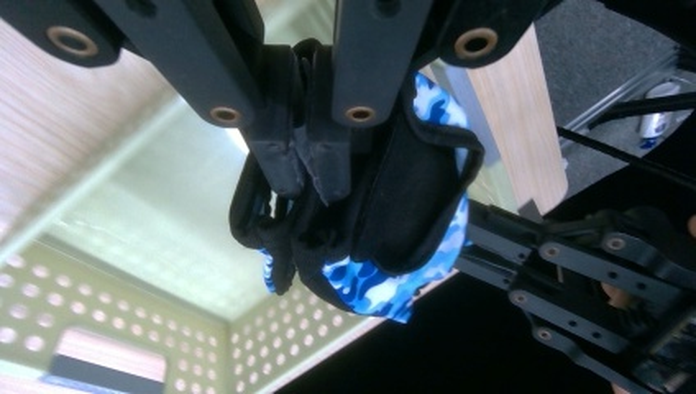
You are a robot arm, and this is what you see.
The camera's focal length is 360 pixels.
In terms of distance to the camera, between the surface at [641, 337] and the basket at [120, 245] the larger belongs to the basket at [120, 245].
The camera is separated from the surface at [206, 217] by 27.5 cm.
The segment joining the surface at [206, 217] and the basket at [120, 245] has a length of 6.5 cm.
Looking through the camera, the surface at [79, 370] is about 22.6 cm away.
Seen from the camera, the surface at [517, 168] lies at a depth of 34.9 cm.
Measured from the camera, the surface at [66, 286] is 24.6 cm away.
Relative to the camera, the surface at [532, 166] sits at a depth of 35.5 cm.
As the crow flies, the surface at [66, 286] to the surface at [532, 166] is 40.5 cm.
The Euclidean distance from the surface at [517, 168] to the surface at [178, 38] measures 35.4 cm.
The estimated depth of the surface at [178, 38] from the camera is 5.0 cm.
